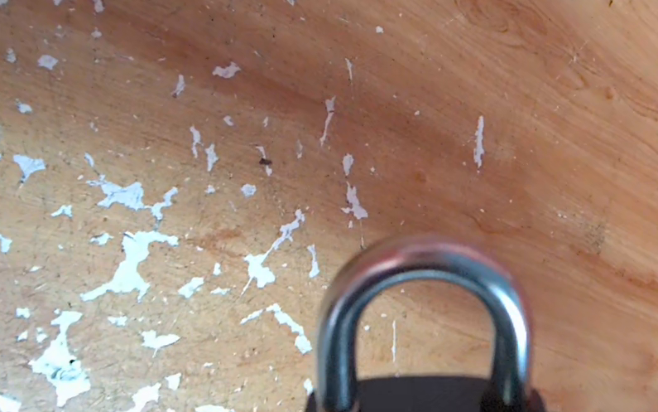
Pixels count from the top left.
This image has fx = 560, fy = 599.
the point at <393, 84> depth estimate (cm): 28.8
depth at the point at <269, 304> (cm): 27.3
the point at <231, 366> observed depth (cm): 26.8
viewer distance to the point at <345, 20> (cm): 27.0
point-to-point distance the point at <604, 104>–the point at <491, 158> (cm): 12.1
farther of the point at <491, 158> and the point at <76, 99>: point at <491, 158>
